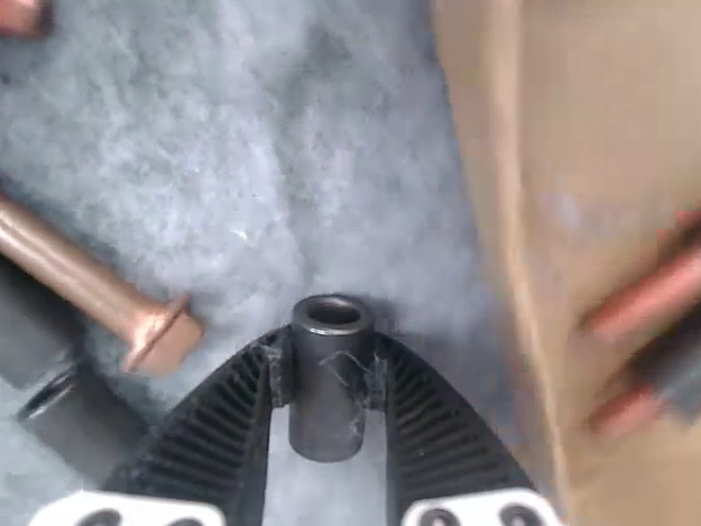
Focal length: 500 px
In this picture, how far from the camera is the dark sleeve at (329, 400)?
0.114 meters

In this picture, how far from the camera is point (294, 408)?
0.119 meters

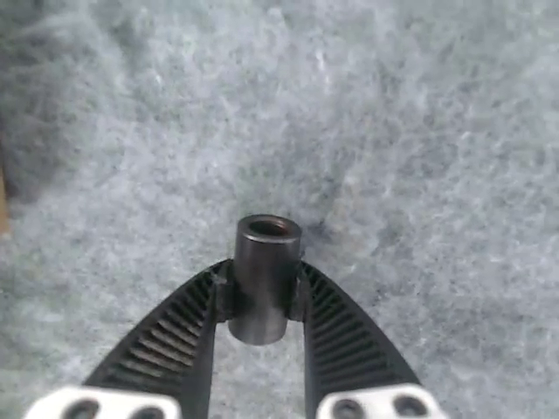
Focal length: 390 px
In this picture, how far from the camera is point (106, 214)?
0.128 meters

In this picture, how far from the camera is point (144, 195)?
0.126 meters

